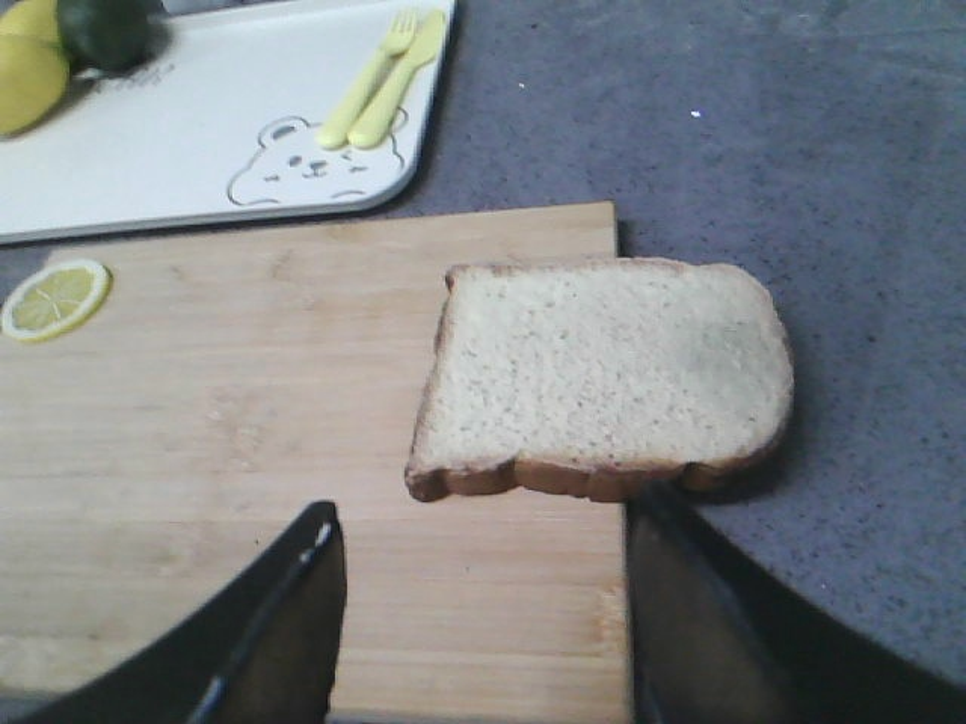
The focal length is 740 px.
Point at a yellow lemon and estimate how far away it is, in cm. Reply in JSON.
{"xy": [35, 68], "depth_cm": 55.3}
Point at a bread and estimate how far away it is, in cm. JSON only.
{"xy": [592, 377], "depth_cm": 27.9}
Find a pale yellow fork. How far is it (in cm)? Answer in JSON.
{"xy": [329, 136], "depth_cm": 47.3}
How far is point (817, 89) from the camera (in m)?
0.42
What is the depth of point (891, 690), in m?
0.06
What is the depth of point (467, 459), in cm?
26.6
